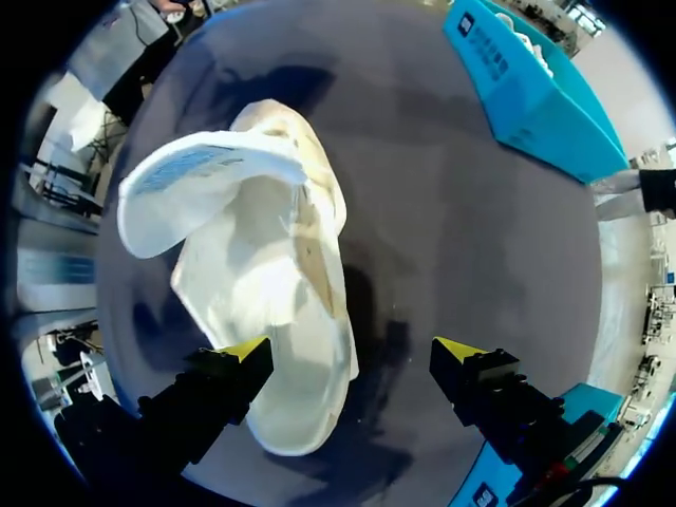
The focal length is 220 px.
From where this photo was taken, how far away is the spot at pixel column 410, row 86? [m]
Approx. 0.231 m
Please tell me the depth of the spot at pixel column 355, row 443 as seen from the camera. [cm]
Approx. 19.4 cm
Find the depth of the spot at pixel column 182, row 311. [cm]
Approx. 19.2 cm
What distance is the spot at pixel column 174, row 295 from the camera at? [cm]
Approx. 19.3 cm
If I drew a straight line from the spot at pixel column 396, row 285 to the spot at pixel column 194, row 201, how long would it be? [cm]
Approx. 17.9 cm
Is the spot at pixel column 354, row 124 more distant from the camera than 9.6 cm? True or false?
True
